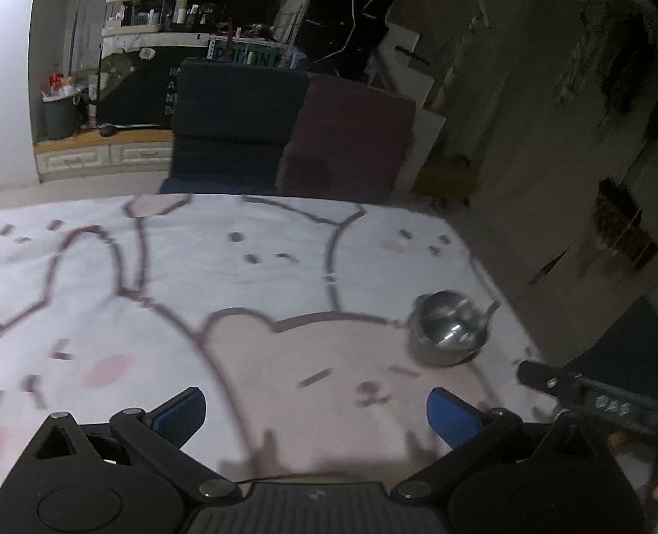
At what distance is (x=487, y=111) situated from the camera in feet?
8.243

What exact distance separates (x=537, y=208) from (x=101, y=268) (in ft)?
8.695

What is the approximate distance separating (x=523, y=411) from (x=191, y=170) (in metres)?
1.101

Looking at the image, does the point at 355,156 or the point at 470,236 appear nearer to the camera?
the point at 355,156

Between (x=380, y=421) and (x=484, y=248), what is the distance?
2353mm

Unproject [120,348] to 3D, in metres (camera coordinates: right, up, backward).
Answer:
(-0.193, -0.070, -0.262)

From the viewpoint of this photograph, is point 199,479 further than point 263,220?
No

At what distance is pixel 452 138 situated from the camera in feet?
8.904

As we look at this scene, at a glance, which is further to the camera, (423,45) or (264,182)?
(423,45)

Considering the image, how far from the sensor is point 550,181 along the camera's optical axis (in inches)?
80.38

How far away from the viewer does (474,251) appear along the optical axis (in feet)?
7.366

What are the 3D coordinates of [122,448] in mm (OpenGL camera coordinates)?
(-60, -50, -73)

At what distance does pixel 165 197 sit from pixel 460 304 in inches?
16.82

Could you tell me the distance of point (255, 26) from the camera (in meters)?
1.596

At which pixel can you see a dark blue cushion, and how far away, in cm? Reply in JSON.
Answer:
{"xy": [236, 119], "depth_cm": 94.0}

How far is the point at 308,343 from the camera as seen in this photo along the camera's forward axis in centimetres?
33.6

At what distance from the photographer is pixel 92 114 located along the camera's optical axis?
58.49 inches

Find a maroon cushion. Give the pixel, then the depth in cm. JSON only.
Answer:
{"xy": [349, 137], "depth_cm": 181.2}

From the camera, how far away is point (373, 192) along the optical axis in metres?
2.206
